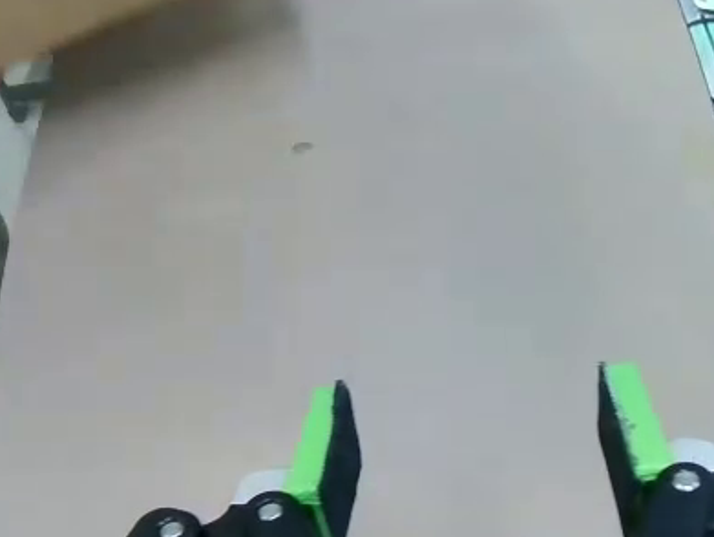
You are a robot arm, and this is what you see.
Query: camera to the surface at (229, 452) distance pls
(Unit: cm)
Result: 43.3
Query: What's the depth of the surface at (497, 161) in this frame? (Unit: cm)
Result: 50.2
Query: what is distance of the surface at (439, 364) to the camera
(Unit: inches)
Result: 17.7
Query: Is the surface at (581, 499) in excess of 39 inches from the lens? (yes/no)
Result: No
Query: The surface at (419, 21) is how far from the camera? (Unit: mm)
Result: 558
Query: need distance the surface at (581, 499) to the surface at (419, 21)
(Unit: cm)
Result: 41.6
